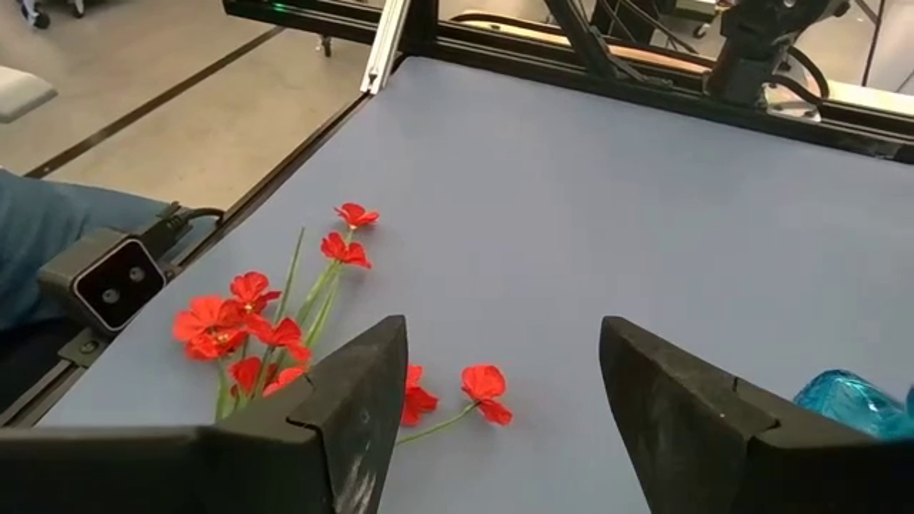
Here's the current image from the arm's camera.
Which is it in the photo: is the red bloom at (483, 379) to the left or to the right of the blue vase at (839, 394)?
Left.
How should the blue vase at (839, 394) be displaced, using the camera's left/right, up/down and forward/back directions, so that it sits where the green stem at (443, 426) is?
Left 15.0cm, down 3.9cm, forward 7.7cm.
Should the gripper go down or up in the frame to widen its gap from the red bloom at (483, 379)?
Up.
